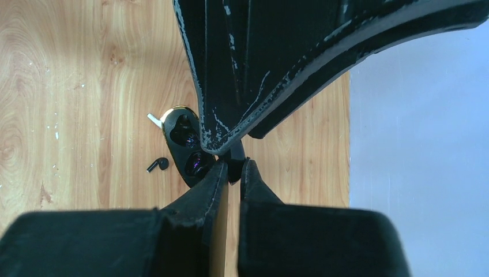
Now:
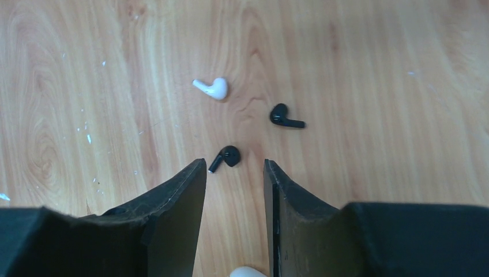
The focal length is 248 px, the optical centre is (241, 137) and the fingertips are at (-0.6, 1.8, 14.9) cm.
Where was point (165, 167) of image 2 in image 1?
[115, 164]
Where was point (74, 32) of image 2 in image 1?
[62, 57]
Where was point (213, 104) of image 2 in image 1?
[157, 130]
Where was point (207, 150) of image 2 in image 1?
[147, 157]
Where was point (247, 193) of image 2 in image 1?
[167, 186]
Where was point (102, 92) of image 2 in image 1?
[76, 105]
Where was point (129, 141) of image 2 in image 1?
[91, 142]
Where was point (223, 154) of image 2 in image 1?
[159, 162]
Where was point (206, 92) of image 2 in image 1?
[155, 122]
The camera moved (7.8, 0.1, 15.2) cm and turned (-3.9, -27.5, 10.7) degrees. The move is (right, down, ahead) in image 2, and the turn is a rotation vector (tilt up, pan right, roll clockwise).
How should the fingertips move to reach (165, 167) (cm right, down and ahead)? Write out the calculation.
Same point in image 1: (115, 164)
Lens distortion: small
Corrected for the turn = (115, 164) rotated by (3.9, 27.5, -10.7) degrees = (248, 155)
Parallax in x = 248 - 165 = 83 px
Pixels from centre = 248 - 241 = 7 px
Depth = (focal length * move right - pixels from centre * move ahead) / parallax = (248 * 7.8 - 7 * 15.2) / 83 = (1934.4 - 106.4) / 83 = 1828 / 83 = 22.0 cm
Right of the camera = (x - centre x) * depth / focal length = (165 - 241) * 22.0 / 248 = -6.7 cm
Down from the camera = (y - centre y) * depth / focal length = (167 - 137) * 22.0 / 248 = 2.7 cm
From the fingertips = (right, down, depth) - fingertips = (-6.7, 2.7, 22.0) - (-0.6, 1.8, 14.9) = (-6.1, 0.9, 7.1) cm
If I closed now, would that point be between the fingertips? no
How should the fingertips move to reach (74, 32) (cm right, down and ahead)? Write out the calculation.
Same point in image 1: (62, 57)
Lens distortion: small
Corrected for the turn = (62, 57) rotated by (3.9, 27.5, -10.7) degrees = (192, 74)
Parallax in x = 192 - 74 = 118 px
Pixels from centre = 192 - 241 = -49 px
Depth = (focal length * move right - pixels from centre * move ahead) / parallax = (248 * 7.8 - (-49) * 15.2) / 118 = (1934.4 - (-744.8)) / 118 = 2679.2 / 118 = 22.7 cm
Right of the camera: about -15.6 cm
Down from the camera: about -9.7 cm
From the fingertips = (right, down, depth) - fingertips = (-15.6, -9.7, 22.7) - (-0.6, 1.8, 14.9) = (-15.0, -11.5, 7.8) cm
If I closed now, would that point be between the fingertips? no
